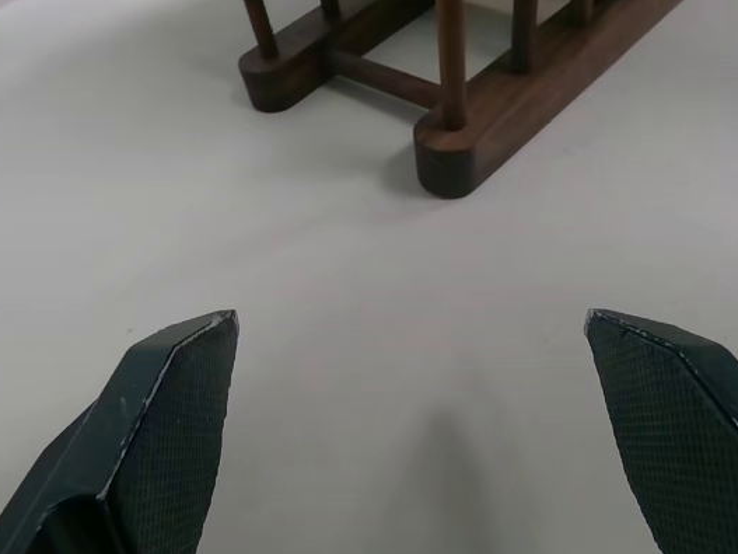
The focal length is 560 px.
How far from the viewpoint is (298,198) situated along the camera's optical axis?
0.640ft

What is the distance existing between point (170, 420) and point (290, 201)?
132mm

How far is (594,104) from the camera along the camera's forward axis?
0.686 ft

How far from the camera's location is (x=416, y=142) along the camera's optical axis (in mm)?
181

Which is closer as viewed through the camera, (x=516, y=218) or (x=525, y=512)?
(x=525, y=512)

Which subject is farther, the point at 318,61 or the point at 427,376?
the point at 318,61

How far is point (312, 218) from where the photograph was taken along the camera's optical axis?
18.7 cm

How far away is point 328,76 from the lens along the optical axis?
242 millimetres

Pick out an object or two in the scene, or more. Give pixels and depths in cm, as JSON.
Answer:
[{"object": "rack", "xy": [474, 98], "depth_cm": 18.9}]

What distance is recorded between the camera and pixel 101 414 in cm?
6.4

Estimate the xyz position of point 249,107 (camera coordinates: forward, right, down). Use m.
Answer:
(0.240, -0.052, -0.074)

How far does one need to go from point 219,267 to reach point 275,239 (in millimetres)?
20

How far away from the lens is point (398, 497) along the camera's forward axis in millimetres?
121

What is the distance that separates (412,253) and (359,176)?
0.143ft

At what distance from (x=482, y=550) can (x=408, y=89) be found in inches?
6.14

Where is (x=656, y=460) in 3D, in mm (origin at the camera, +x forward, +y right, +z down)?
(80, 42, 27)

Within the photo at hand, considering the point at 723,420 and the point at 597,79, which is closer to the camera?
the point at 723,420

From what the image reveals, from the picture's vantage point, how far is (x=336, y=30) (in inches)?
9.31
